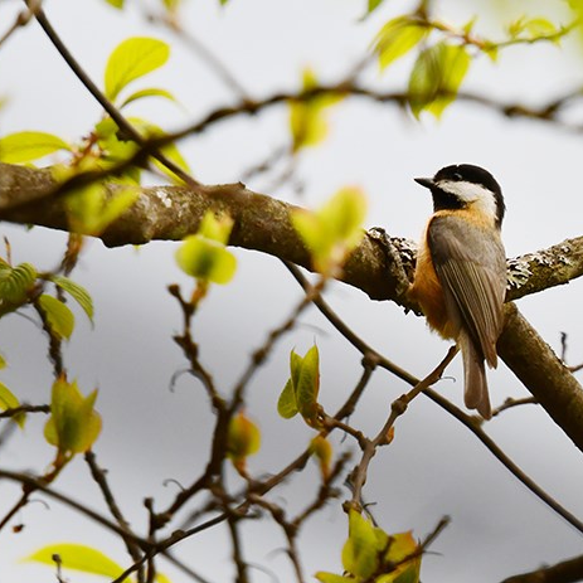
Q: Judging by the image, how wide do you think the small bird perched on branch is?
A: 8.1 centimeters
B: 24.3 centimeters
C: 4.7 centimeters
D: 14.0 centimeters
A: C
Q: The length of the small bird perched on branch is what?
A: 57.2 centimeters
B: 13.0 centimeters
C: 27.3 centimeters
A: B
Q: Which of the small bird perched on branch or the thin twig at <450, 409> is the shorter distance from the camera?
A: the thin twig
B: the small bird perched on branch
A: A
